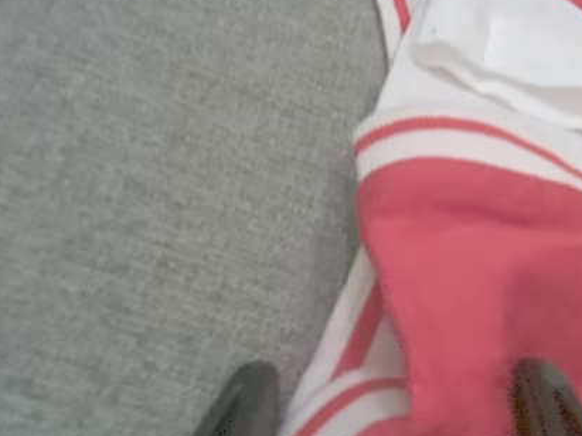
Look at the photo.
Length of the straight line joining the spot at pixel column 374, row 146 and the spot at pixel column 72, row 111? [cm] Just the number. 5
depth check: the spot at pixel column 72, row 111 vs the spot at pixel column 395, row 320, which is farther spot at pixel column 72, row 111
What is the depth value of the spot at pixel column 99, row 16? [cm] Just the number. 14
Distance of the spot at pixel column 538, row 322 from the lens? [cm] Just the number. 11
